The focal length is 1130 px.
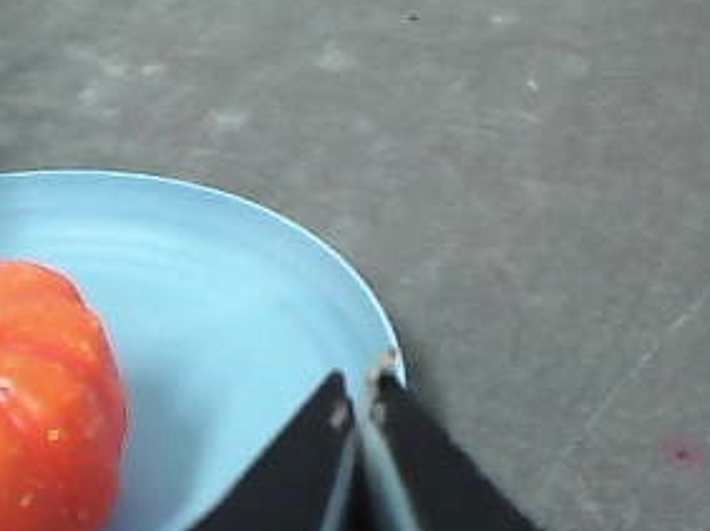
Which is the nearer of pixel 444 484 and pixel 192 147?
pixel 444 484

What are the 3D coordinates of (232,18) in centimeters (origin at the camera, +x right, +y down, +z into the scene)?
(-5.5, -11.2, 50.7)

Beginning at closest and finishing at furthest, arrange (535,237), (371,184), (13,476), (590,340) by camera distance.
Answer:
1. (13,476)
2. (590,340)
3. (535,237)
4. (371,184)

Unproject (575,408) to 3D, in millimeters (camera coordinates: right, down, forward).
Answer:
(59, 38, 309)

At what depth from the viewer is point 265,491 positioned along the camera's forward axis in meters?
0.099

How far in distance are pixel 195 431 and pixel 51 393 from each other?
0.222 feet

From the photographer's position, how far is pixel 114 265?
34.6 cm

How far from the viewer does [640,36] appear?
0.492m

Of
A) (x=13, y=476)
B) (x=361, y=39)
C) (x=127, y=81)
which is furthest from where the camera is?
(x=361, y=39)

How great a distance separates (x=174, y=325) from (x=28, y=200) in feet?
0.215

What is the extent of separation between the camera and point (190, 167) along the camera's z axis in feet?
1.331

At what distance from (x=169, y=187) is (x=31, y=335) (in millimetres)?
112

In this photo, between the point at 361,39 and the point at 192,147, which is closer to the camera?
the point at 192,147

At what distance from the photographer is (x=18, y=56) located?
47.2 cm

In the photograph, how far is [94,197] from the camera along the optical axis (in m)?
0.352

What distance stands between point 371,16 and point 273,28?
0.046m

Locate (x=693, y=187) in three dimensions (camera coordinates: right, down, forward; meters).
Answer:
(0.118, -0.027, 0.395)

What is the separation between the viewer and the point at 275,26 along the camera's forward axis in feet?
1.640

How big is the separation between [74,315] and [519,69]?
0.267m

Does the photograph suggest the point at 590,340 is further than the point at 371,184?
No

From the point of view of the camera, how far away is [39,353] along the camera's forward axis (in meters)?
0.241

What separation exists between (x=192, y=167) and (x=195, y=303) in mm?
86

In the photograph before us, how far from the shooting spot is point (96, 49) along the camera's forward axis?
1.573ft
